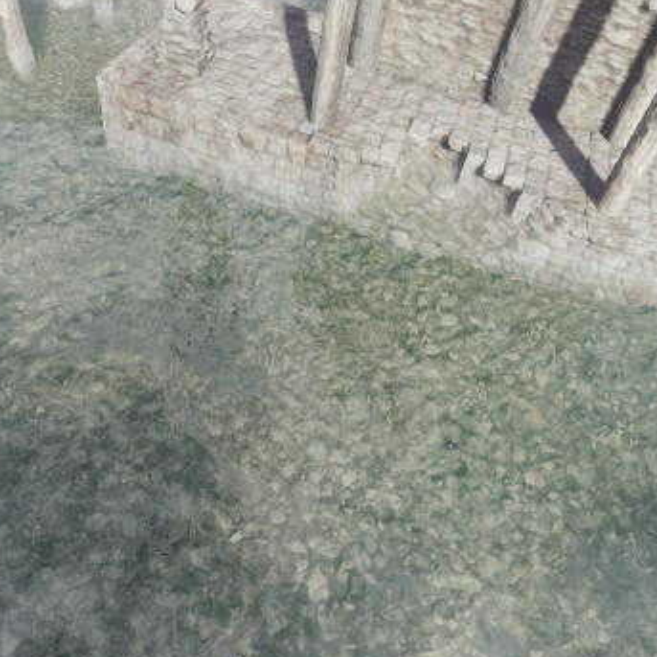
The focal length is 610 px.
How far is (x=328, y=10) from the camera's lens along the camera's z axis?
8.15 metres

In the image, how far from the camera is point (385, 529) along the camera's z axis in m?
7.36

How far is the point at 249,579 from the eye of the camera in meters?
6.92

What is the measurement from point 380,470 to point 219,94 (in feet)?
21.0

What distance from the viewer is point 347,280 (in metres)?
9.57

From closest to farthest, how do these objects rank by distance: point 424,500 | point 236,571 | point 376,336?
1. point 236,571
2. point 424,500
3. point 376,336

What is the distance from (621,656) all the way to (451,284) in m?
5.17

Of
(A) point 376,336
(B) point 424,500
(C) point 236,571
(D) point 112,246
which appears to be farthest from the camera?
(D) point 112,246

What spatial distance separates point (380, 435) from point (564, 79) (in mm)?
6826

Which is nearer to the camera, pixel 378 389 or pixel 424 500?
pixel 424 500

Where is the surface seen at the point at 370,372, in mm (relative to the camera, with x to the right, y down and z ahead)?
(595, 572, 8623)

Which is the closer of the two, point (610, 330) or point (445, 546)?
point (445, 546)

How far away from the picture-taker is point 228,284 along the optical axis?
30.7 feet

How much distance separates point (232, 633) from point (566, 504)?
13.6ft

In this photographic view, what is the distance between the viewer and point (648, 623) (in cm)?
699

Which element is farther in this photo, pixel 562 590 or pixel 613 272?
pixel 613 272

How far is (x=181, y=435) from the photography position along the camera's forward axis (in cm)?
782

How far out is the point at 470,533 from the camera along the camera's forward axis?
7.41 meters

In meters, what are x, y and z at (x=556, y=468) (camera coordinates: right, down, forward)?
(2.91, 1.74, 7.98)

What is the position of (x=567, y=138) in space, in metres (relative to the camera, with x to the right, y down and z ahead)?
(4.15, -3.31, 10.27)

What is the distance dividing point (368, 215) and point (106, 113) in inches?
188

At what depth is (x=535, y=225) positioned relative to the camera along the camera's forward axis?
926 centimetres

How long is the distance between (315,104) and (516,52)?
346 centimetres
